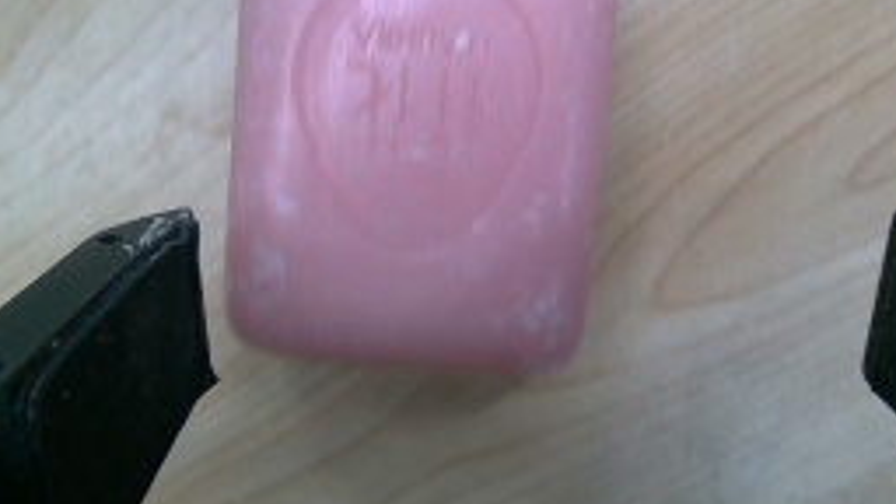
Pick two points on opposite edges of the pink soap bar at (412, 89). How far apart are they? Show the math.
Real span ≈ 4.9 cm
Endpoints: (239, 77), (605, 104)
Span in pixels = √((605 - 239)² + (104 - 77)²) = 367 px
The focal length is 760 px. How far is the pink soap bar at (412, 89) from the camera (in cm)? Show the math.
Depth = focal length × real span / span in pixels = 760 × 4.9 / 367 = 10.1 cm
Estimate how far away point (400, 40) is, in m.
0.10
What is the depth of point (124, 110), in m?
0.13
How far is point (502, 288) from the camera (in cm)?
10.1
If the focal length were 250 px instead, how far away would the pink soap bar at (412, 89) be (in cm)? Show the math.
Depth = focal length × real span / span in pixels = 250 × 4.9 / 367 = 3.3 cm
